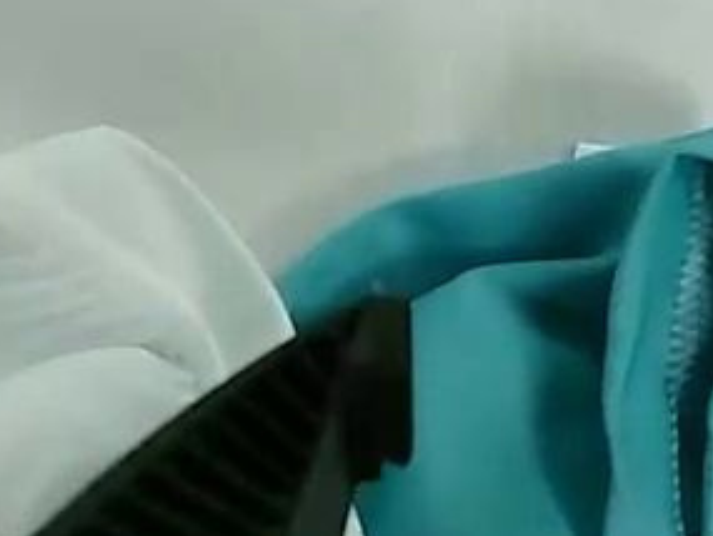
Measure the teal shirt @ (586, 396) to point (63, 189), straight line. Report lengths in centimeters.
About 10.5 cm.

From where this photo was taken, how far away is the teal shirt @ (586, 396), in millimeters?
It's roughly 177 mm from the lens.

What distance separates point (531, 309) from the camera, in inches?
Looks like 7.2 in.

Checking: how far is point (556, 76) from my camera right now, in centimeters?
Maybe 19.6 cm.

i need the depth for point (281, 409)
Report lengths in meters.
It's about 0.103 m away.

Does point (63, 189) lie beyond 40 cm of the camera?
no

